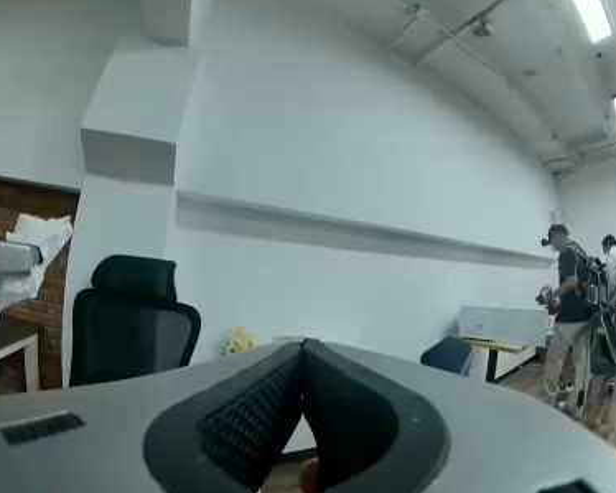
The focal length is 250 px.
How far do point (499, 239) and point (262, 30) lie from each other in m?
2.655

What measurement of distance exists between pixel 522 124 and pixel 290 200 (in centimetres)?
334.3

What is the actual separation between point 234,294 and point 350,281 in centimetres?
69.4

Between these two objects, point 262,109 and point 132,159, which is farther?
point 262,109

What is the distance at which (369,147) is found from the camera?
1.475 m

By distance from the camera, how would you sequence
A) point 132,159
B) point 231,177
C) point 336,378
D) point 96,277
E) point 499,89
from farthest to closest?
point 499,89 → point 231,177 → point 132,159 → point 96,277 → point 336,378

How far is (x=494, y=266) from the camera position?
7.496 ft

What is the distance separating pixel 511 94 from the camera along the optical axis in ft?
6.522

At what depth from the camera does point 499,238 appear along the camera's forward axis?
6.867ft

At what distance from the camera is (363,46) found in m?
1.567

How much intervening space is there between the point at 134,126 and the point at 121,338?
2.702ft

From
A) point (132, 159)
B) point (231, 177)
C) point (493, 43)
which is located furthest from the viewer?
point (493, 43)

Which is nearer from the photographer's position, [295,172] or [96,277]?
[96,277]

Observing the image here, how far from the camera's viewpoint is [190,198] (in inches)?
44.84

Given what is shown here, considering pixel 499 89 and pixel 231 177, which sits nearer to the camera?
pixel 231 177

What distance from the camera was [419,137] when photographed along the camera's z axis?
5.573 ft

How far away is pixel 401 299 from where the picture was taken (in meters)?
1.696

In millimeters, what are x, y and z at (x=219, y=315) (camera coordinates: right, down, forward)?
(-441, 356, 1209)

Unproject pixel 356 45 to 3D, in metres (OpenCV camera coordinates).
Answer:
(0.388, -1.525, 1.539)

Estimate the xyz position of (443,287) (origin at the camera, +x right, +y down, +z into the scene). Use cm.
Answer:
(110.2, 34.9, 189.9)

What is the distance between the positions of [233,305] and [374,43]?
7.250 feet

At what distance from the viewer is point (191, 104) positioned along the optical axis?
1018mm

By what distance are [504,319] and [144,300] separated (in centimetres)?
208.2
